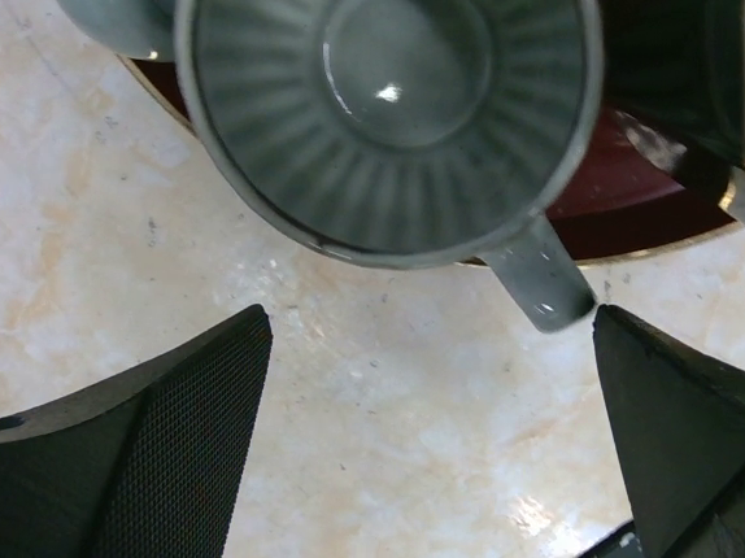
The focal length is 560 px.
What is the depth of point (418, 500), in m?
0.245
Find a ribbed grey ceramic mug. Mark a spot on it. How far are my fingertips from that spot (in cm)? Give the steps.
Where the fingertips would meet: pixel (431, 319), depth ≈ 14.9 cm
Ribbed grey ceramic mug: pixel (388, 55), depth ≈ 17.5 cm
Forward = object depth - fingertip depth = 17.5 - 14.9 = 2.6 cm
Right of the fingertips ≈ -1.3 cm
Down from the fingertips ≈ -7.9 cm
Total distance = sqrt(forward^2 + right^2 + down^2) = sqrt(2.6^2 + (-1.3)^2 + (-7.9)^2) = 8.4 cm
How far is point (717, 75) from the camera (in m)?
0.086
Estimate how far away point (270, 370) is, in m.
0.225
